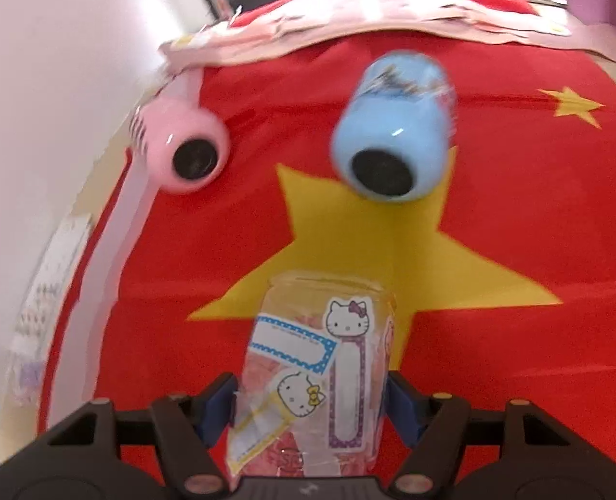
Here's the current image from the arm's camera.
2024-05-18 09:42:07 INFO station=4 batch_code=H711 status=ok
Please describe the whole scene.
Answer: A black gripper is at the bottom of the view, with a clear and pink item decorated with cartoon cat stickers between its jaws. Below it is a red cloth with yellow stars, and a pink object and a light blue object, each with a dark round end, rest on it. A pale strip of fabric runs along the far edge.
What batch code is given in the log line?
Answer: The batch code is H711.
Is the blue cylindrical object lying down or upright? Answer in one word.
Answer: Lying
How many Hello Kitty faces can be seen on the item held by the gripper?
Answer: Two faces
Which is nearer in depth, the spot at (164, 118) or the blue cup at pixel (396, 139)?
Answer: The blue cup at pixel (396, 139).
From where the camera stands, is the spot at (309, 327) or the spot at (538, 232) closer?
Answer: The spot at (309, 327).
Checking: how far is the blue cup at pixel (396, 139) from the spot at (32, 339)? In cm, please. No need to be exact. Say it as you would aloud.
Answer: Forty-one centimetres.
Which of the spot at (543, 235) or the spot at (32, 339) is the shorter distance from the camera?
Answer: The spot at (543, 235).
